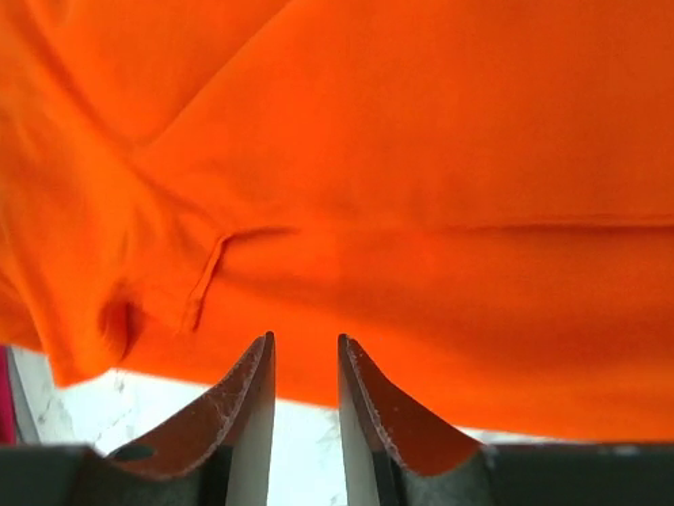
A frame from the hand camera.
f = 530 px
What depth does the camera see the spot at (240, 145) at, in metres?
0.211
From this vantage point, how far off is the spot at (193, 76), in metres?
0.227
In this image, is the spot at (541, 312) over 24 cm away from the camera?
No
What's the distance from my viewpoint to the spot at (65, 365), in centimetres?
29.1
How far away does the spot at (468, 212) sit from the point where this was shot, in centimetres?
17.8
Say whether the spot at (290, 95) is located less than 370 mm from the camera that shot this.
Yes
